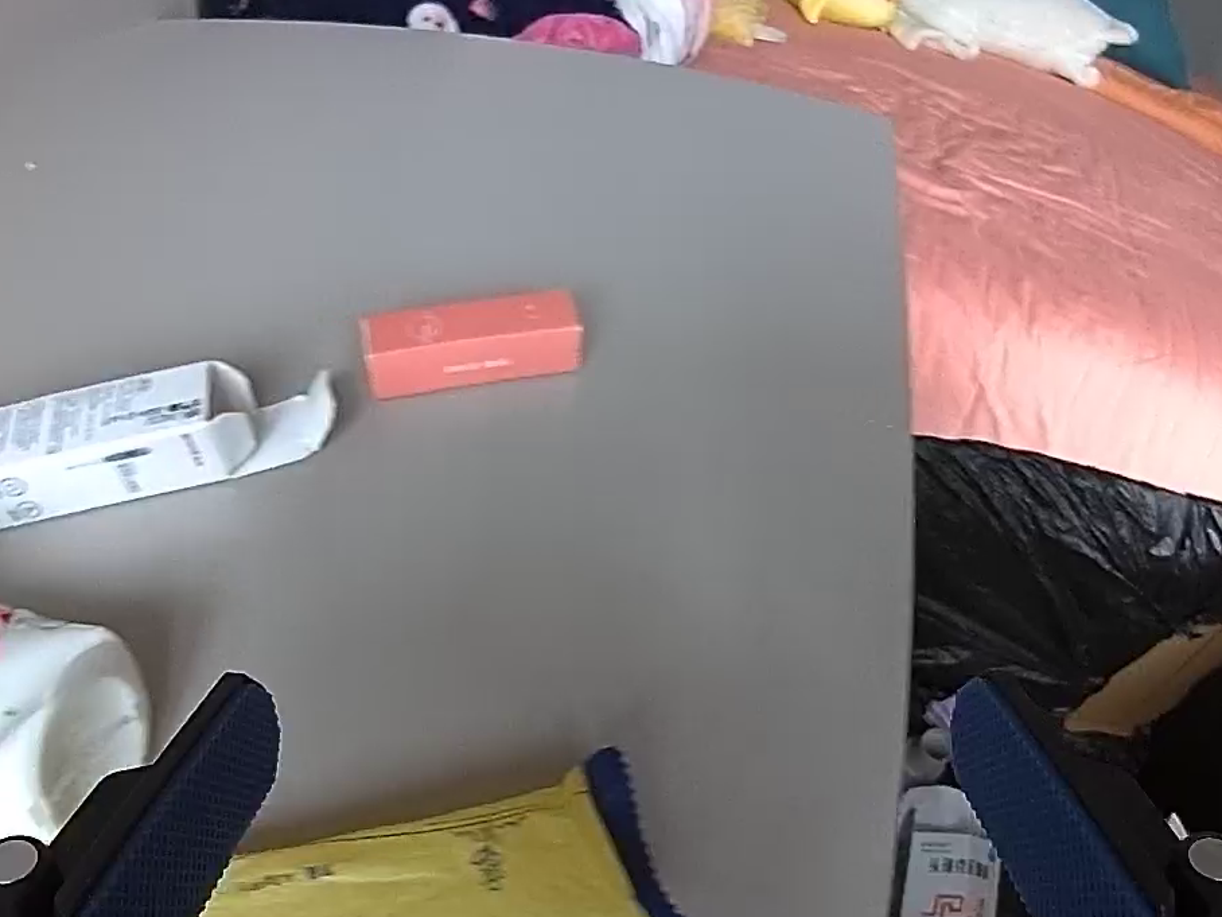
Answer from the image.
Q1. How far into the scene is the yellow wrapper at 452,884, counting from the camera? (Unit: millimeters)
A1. Around 142 millimeters.

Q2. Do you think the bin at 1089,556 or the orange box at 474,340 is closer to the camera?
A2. The orange box.

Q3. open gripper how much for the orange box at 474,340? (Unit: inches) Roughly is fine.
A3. Around 1 inch.

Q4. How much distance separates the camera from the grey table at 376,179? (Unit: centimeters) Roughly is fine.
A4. Around 33 centimeters.

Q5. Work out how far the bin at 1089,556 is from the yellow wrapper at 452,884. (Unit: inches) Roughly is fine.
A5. Around 15 inches.

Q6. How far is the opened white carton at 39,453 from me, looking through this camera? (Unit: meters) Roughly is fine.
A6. Around 0.19 meters.

